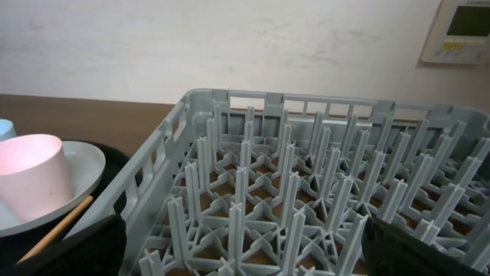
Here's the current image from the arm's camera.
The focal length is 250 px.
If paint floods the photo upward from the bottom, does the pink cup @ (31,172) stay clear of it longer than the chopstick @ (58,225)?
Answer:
yes
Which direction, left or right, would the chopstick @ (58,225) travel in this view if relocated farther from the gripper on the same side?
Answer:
left
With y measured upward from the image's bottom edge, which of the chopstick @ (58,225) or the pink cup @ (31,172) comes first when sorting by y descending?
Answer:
the pink cup
